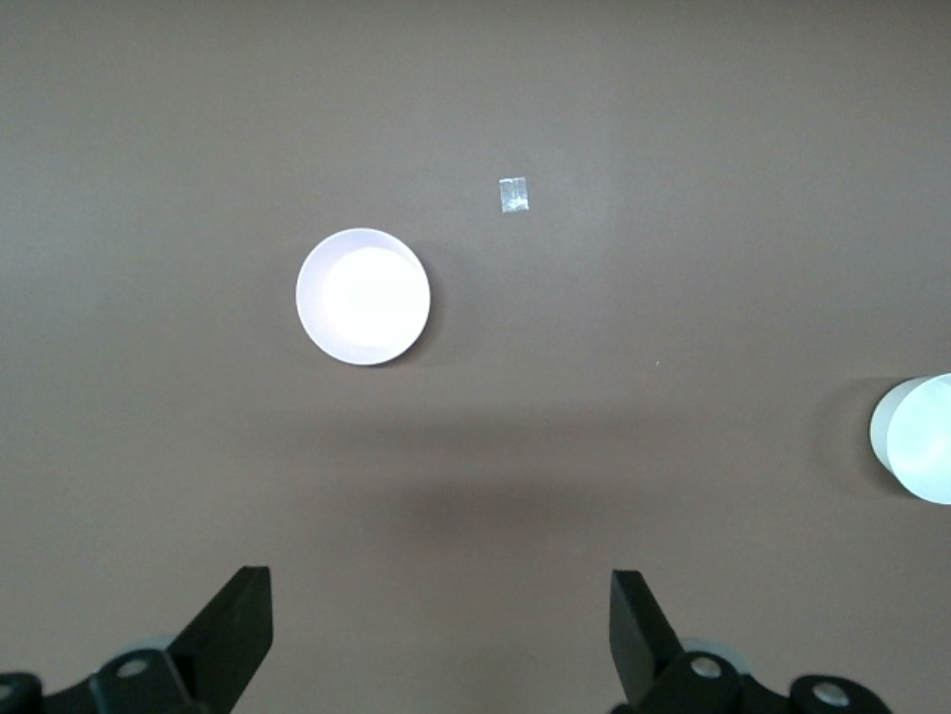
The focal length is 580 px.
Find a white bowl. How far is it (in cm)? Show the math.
Location: (361, 281)
Endpoints: (315, 248), (410, 344)
Size in pixels = sqrt((410 - 315)^2 + (344 - 248)^2) = 135 px
Physical size: about 12.4 cm
Distance from the camera = focal length * physical size / size in pixels = 580 * 12.4 / 135 = 53.3 cm
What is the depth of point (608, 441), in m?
0.558
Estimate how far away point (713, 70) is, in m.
0.512
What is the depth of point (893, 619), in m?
0.569
